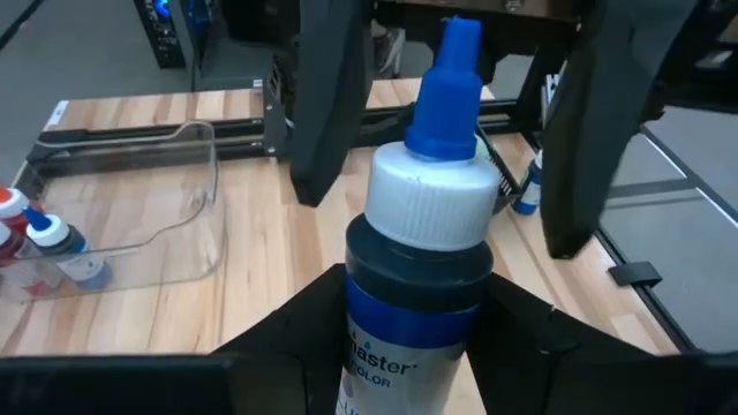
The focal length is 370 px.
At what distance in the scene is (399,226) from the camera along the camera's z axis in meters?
0.07

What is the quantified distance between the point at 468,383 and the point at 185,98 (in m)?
0.64

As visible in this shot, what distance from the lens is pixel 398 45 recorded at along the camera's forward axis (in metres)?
2.25

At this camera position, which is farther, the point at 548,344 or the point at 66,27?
the point at 66,27

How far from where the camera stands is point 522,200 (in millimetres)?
503

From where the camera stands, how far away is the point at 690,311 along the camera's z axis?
1.40 meters

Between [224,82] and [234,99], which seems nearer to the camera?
[234,99]

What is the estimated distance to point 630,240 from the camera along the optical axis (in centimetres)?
161.8

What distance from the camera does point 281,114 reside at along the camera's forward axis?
1.895 ft

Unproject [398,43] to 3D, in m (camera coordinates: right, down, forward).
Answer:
(0.163, -1.015, 2.247)

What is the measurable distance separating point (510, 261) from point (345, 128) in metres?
0.43

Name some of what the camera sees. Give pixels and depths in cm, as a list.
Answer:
- food-colouring bottle [421,219]: 7.1 cm

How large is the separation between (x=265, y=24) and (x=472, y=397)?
1.181ft

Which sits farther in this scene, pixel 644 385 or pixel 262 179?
pixel 262 179

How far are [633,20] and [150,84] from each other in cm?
269.1

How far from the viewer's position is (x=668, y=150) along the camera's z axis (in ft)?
6.75

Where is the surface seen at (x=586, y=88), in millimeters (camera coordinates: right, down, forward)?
(44, -25, 75)

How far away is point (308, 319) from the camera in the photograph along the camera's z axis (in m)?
0.07
